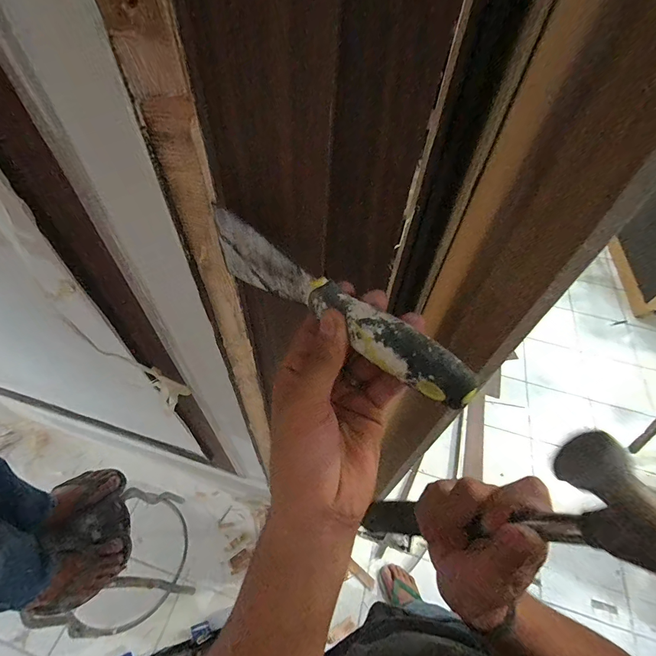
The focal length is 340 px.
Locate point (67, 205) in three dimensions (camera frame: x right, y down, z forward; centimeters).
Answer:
(-26.0, -12.1, 34.0)

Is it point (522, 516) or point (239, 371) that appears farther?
point (239, 371)

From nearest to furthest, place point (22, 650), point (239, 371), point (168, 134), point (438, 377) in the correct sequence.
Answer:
1. point (438, 377)
2. point (168, 134)
3. point (239, 371)
4. point (22, 650)

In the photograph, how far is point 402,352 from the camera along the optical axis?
0.575 feet

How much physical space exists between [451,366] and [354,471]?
8.8 centimetres

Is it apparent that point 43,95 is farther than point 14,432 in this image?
No

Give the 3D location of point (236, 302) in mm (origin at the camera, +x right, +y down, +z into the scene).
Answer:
(-81, -23, 303)

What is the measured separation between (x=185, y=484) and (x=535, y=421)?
1.621 m

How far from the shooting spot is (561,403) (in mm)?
1699

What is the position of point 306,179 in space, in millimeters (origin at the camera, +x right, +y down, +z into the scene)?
(-13, -91, 210)

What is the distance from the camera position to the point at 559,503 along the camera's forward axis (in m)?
1.515

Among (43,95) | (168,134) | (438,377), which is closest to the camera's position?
(438,377)

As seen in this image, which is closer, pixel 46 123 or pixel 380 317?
pixel 380 317

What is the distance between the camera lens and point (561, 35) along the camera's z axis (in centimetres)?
23.3

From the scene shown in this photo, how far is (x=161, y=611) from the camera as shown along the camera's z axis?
46.27 inches

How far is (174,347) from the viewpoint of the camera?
1.585 feet

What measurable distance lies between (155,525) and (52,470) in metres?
0.483

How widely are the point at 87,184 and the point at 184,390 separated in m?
0.364

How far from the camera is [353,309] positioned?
192mm

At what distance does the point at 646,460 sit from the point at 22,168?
2275mm

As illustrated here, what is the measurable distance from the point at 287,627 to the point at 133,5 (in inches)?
13.20

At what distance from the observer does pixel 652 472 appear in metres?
1.508

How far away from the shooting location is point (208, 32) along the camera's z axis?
161 millimetres
